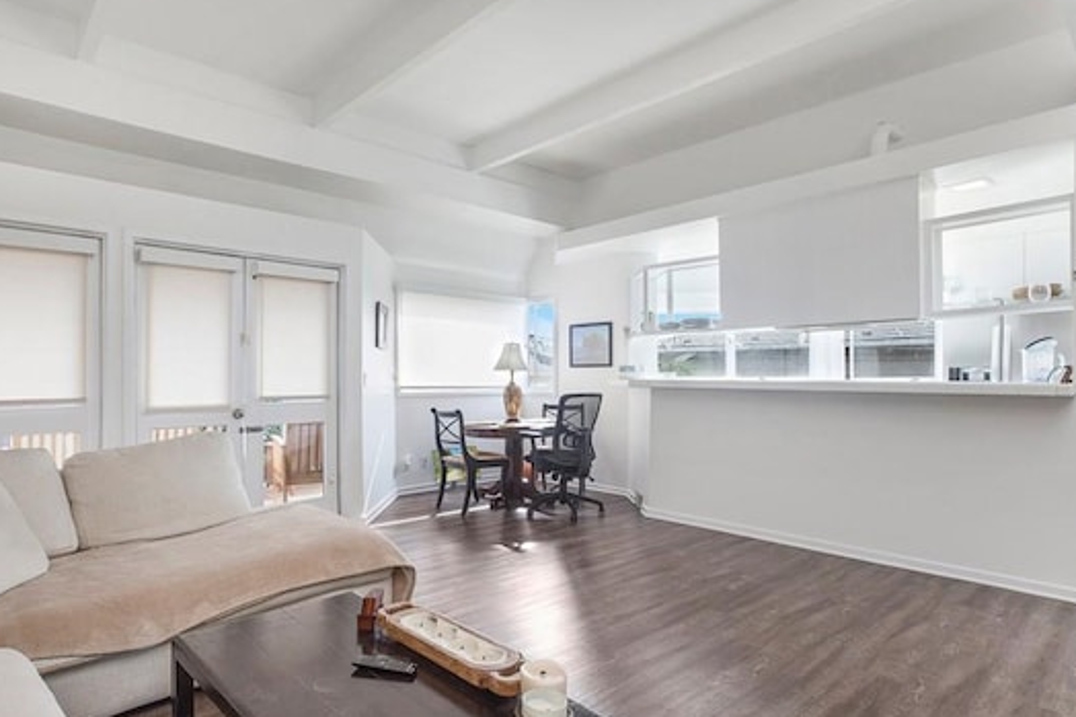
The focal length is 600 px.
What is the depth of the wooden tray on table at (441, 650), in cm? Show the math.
Edges: (378, 611), (521, 680)
Actual size ~ 42.2 cm
Size in pixels = sqrt((521 - 378)**2 + (680 - 611)**2) = 159 px
Depth = focal length * actual size / size in pixels = 600 * 42.2 / 159 = 159.2 cm
